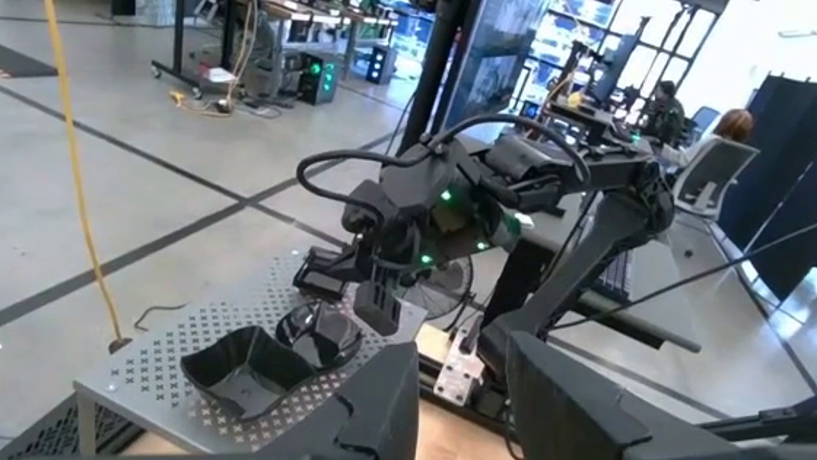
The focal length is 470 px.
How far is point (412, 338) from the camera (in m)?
0.593
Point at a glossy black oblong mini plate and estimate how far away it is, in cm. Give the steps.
Position in the image: (245, 371)
Edge pixels: (224, 338), (275, 405)
Span in the image = √((275 − 224)² + (405 − 338)²) = 84 px
True span ≈ 7.7 cm
Depth = focal length × true span ÷ span in the image = 470 × 7.7 ÷ 84 = 43.1 cm
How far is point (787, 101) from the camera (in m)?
4.168
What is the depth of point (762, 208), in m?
4.284
